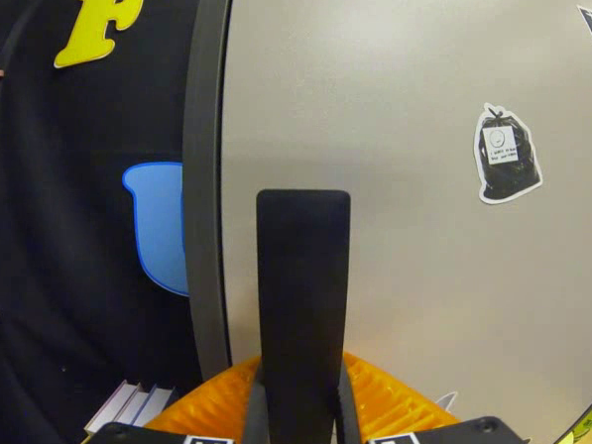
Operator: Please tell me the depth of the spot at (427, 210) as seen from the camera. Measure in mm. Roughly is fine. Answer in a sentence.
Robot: The image puts the spot at (427, 210) at a depth of 138 millimetres.
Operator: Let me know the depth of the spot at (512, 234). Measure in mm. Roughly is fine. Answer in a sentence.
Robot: Measured from the camera, the spot at (512, 234) is 138 millimetres away.
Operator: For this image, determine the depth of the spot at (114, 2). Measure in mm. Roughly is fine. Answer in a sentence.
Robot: From where the picture was taken, the spot at (114, 2) is about 522 millimetres away.
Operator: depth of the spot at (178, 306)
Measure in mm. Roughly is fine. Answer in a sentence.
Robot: Relative to the camera, the spot at (178, 306) sits at a depth of 620 millimetres.
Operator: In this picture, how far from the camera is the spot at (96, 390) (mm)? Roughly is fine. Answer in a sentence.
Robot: The range from the camera to the spot at (96, 390) is 635 millimetres.
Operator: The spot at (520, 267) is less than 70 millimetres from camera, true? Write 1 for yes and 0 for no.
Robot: 0
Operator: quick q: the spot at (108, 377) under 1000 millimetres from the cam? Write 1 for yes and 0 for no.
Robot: 1
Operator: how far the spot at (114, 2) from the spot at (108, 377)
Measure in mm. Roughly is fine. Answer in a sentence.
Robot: The direct distance between the spot at (114, 2) and the spot at (108, 377) works out to 1078 millimetres.
